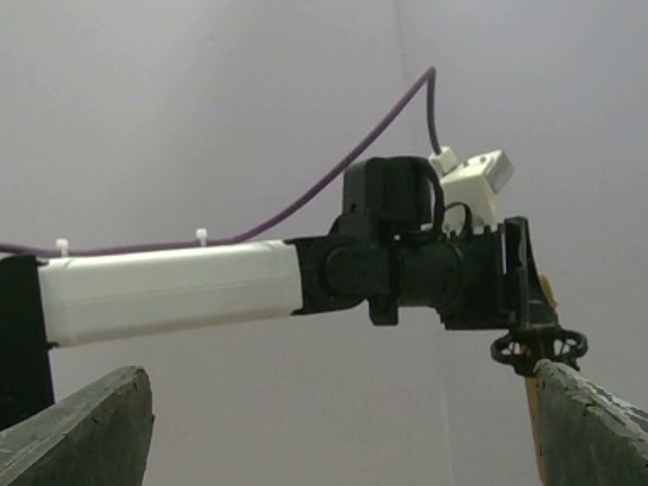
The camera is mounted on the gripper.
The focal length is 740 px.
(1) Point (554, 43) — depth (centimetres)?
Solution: 82.6 cm
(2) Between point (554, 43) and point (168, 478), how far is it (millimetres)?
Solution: 652 mm
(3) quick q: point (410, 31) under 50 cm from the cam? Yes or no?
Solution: no
